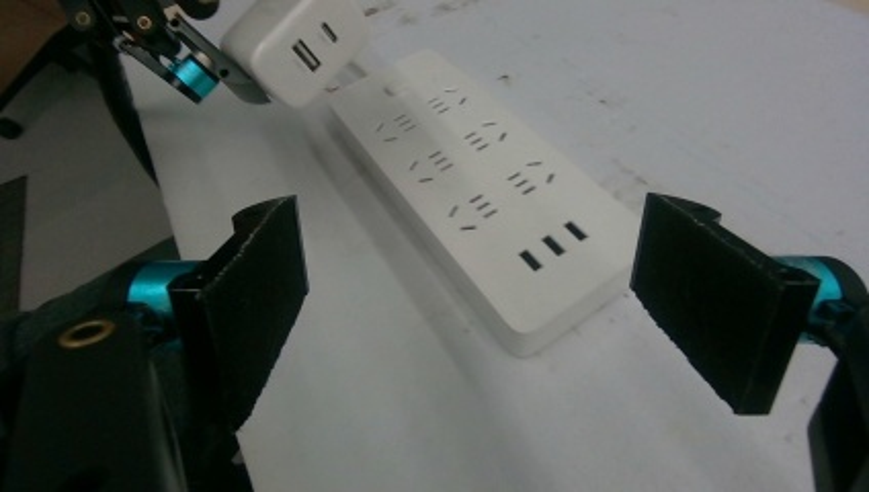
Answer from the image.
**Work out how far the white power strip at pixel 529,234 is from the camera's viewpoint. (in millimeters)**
219mm

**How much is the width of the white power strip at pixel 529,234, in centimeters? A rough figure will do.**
9cm

